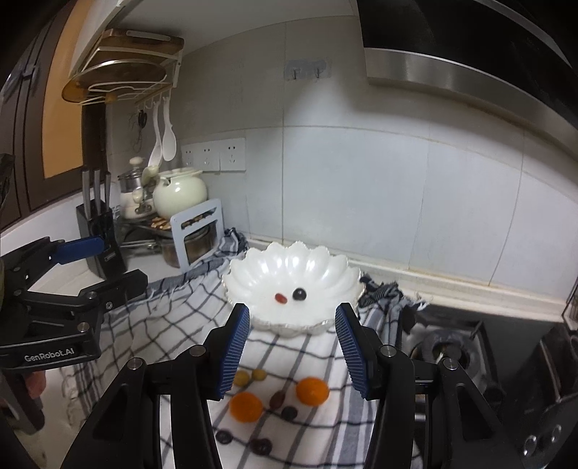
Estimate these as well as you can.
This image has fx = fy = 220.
Query: Is the spot at (435, 244) set back farther from the camera than the spot at (389, 357)? Write 1 for yes and 0 for no.
Result: 1
Query: Pick the farther one: the spot at (125, 136) or the spot at (254, 427).
Result: The spot at (125, 136).
Query: How far does the camera sit from the spot at (247, 165)? (Unit: inches)
Result: About 21.6 inches.
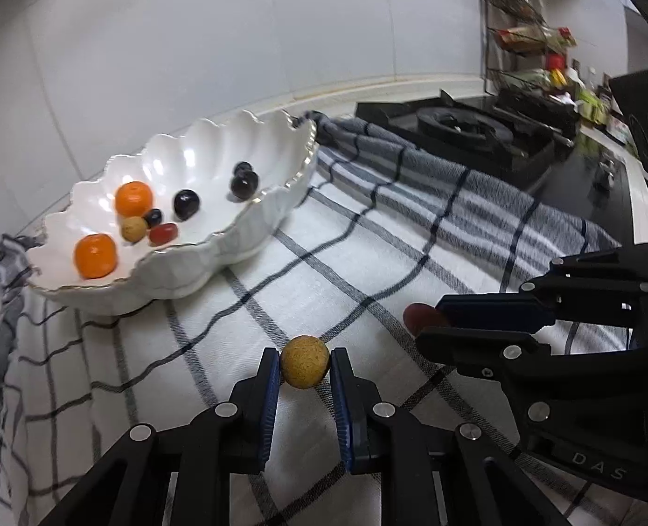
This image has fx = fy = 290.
Query: Is the spot at (246, 134) set back farther from the camera than the spot at (238, 106)? Write 1 for yes and 0 for no.
Result: 0
Query: Pick the farther one: the spot at (439, 370) or the spot at (222, 323).
Result: The spot at (222, 323).
Query: How far does the camera sit from the spot at (473, 326)? (Unit: inches)
Result: About 4.7 inches.
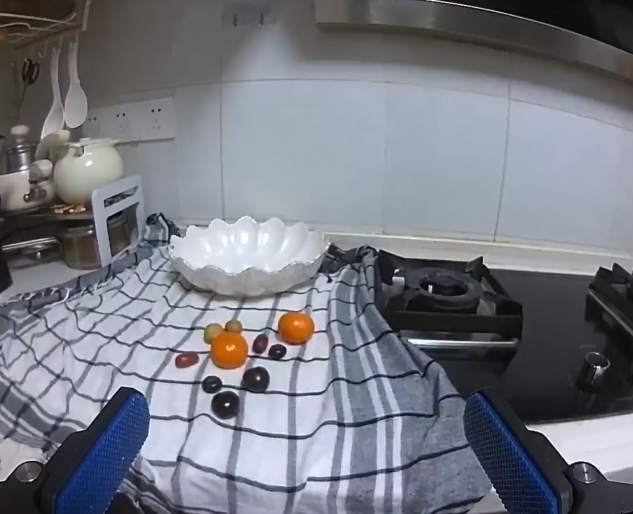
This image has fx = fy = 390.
Query: Is the spot at (207, 462) set back farther from the camera than the spot at (323, 184)? Write 1 for yes and 0 for no.
Result: 0
Query: Pick the farther one: the spot at (430, 498) or the spot at (359, 178).
Result: The spot at (359, 178).
Query: How far does the camera sit from the spot at (334, 239)? (Unit: inches)
Result: About 31.5 inches.
